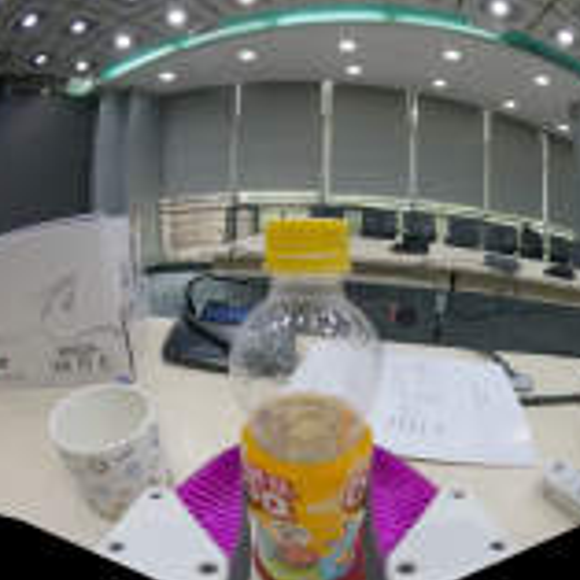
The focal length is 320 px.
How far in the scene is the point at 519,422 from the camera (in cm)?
27.5

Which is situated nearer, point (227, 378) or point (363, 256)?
point (227, 378)

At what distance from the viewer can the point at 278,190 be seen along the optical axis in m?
4.89

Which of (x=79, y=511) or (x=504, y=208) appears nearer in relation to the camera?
(x=79, y=511)

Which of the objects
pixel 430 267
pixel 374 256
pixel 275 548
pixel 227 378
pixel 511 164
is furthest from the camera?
pixel 511 164

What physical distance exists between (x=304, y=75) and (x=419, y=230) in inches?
115.61

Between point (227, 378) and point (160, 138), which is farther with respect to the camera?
point (160, 138)

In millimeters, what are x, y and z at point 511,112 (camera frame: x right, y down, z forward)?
(3680, -3182, 3852)

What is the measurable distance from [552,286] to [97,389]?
1.78 metres

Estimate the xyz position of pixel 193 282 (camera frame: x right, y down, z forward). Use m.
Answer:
(-0.153, -0.014, 0.501)

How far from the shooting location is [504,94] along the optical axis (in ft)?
10.57

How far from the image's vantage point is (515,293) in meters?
1.29

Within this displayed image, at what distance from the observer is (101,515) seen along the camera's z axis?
0.18m

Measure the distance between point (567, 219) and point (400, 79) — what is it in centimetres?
413.8

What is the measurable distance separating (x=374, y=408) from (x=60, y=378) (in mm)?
423

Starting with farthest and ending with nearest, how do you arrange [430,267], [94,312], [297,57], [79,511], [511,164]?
[511,164], [297,57], [430,267], [94,312], [79,511]

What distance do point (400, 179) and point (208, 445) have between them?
16.880 feet

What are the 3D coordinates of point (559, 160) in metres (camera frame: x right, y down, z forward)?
(5.089, -2.699, 4.109)

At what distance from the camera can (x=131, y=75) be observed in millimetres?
3279

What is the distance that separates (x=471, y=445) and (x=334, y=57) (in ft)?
14.58

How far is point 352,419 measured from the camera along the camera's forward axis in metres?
0.10

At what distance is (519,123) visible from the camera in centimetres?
411.3

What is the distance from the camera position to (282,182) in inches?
191.23
